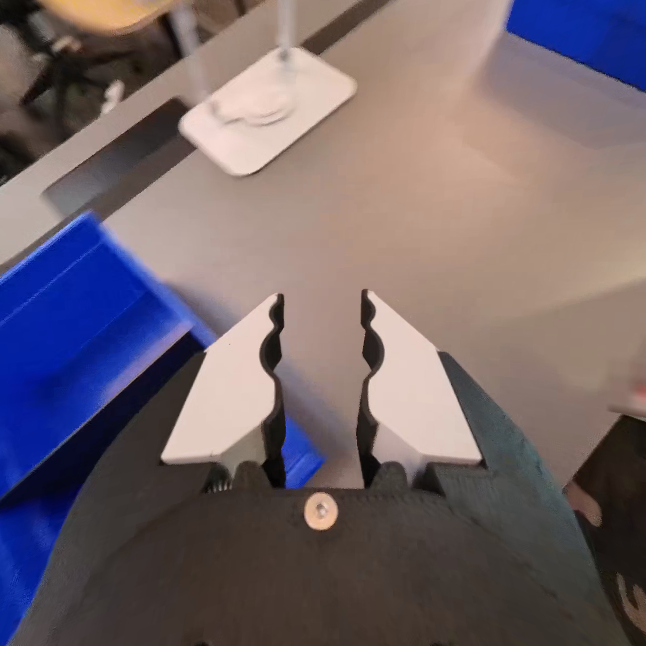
closest between the blue bin near (80, 314) and the spot at (66, 72): blue bin near (80, 314)
closest between the spot at (148, 72) and the spot at (389, 397): spot at (389, 397)
closest between the spot at (26, 98) and the spot at (120, 394): spot at (120, 394)
closest between the spot at (419, 476) and the spot at (435, 559): spot at (435, 559)
distance from the spot at (26, 98) to the blue bin near (80, 314) (millimeters): 2105
true distance the spot at (66, 72) to the spot at (120, 394) (millimeters): 2016
